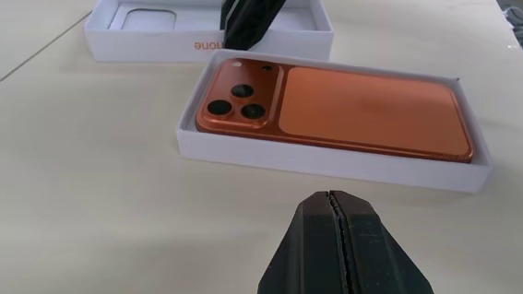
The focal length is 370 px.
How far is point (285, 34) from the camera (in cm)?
24.5
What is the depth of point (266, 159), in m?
0.183
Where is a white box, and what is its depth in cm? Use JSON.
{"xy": [454, 176], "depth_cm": 18.1}
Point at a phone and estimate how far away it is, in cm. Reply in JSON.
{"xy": [256, 99], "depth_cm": 19.7}
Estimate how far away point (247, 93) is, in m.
0.202
